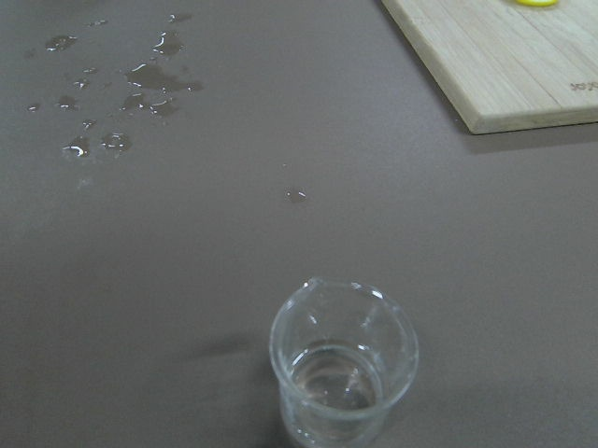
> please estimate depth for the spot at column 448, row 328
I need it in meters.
0.217m
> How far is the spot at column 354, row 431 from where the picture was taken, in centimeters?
17.9cm
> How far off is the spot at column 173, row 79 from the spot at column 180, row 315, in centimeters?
22.0cm
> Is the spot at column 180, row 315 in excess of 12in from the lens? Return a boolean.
false
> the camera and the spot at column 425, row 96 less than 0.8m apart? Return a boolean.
true
